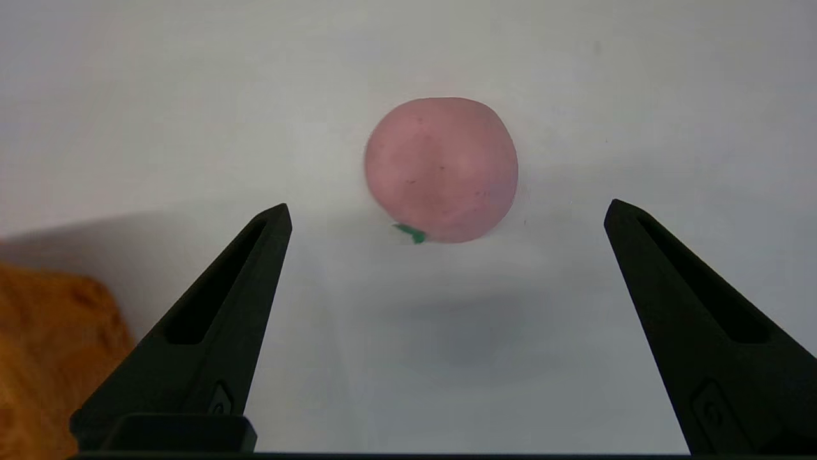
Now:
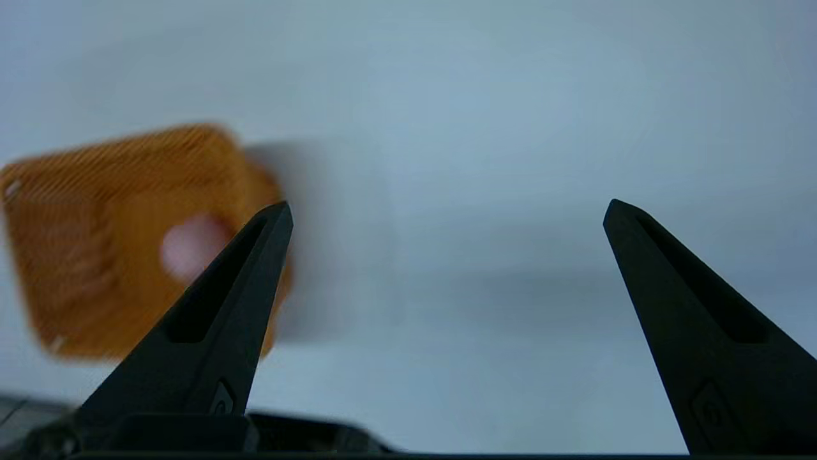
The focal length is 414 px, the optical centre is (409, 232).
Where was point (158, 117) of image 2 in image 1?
out of view
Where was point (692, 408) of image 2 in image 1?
on the gripper
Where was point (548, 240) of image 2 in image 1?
[580, 321]
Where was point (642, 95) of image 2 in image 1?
[688, 95]
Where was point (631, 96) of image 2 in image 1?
[673, 97]
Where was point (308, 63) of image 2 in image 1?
[131, 62]
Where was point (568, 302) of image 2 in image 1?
[617, 407]
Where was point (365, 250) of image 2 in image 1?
[282, 379]
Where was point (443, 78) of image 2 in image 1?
[385, 80]
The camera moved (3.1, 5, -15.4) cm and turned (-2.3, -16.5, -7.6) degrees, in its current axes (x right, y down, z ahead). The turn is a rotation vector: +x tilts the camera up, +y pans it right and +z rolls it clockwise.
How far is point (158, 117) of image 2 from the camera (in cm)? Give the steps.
In image 1: out of view, so can't triangulate
Depth by eye ≈ 46.6 cm
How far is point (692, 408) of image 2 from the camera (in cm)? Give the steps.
In image 1: it moves with the camera, so can't triangulate
Depth by eye ≈ 8.5 cm
